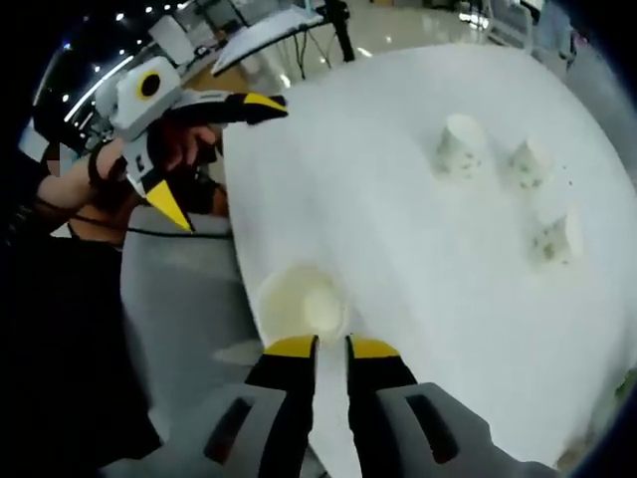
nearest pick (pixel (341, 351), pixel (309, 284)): Pixel (309, 284).
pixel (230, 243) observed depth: 0.319 meters.
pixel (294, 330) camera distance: 0.158 meters.
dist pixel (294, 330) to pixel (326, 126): 0.316 meters.
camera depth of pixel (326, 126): 0.324 meters.
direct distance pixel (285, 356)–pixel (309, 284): 0.080 meters.
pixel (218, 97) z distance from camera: 0.156 meters.
